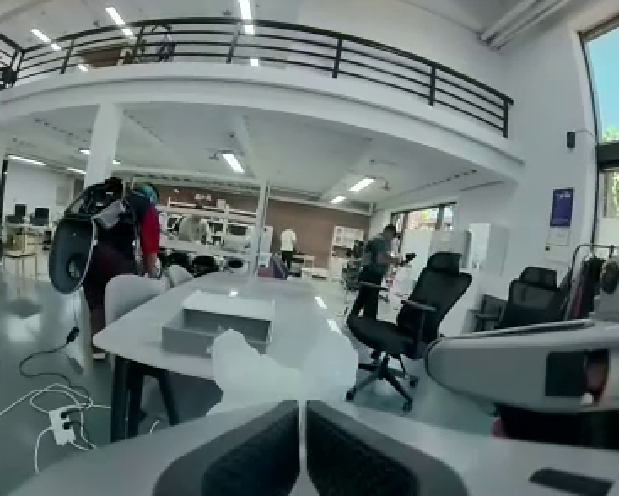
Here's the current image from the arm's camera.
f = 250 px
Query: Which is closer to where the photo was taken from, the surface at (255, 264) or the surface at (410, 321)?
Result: surface at (410, 321)
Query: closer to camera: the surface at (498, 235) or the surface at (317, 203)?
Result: surface at (498, 235)
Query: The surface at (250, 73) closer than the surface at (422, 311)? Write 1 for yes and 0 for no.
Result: 0
